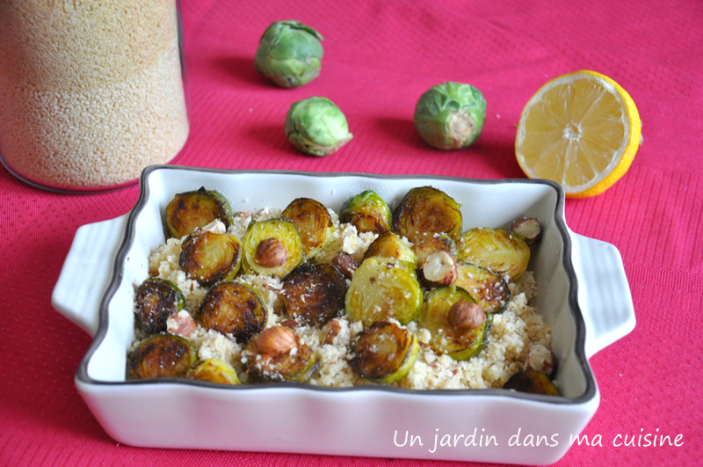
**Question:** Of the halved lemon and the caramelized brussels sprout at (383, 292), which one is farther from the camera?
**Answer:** The halved lemon.

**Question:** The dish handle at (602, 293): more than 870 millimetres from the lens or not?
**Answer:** No.

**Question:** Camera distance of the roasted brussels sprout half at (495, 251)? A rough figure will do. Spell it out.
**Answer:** Four hundred two millimetres.

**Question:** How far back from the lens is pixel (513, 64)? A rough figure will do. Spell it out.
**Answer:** Six hundred nineteen millimetres.

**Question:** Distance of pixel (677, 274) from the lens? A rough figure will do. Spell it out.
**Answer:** Four hundred fifty-nine millimetres.

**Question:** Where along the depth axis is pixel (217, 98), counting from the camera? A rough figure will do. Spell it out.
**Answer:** Five hundred seventy-six millimetres.

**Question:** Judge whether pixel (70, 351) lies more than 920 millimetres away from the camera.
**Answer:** No.

